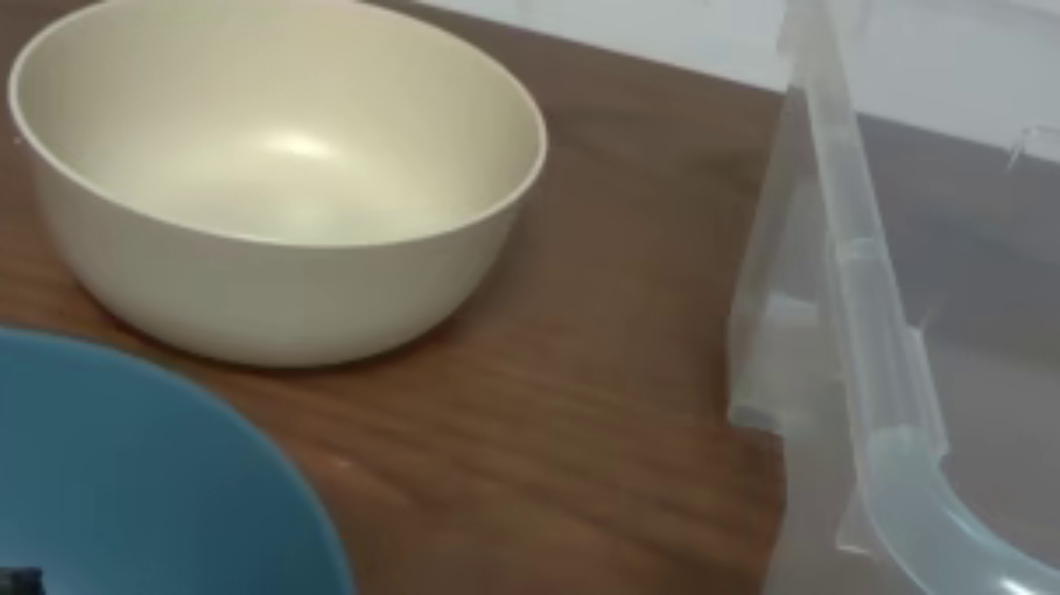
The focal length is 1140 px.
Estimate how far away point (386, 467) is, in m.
0.330
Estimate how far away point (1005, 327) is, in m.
0.437
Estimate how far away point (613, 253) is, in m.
0.448
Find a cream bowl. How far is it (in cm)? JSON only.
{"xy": [288, 145], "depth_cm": 43.9}
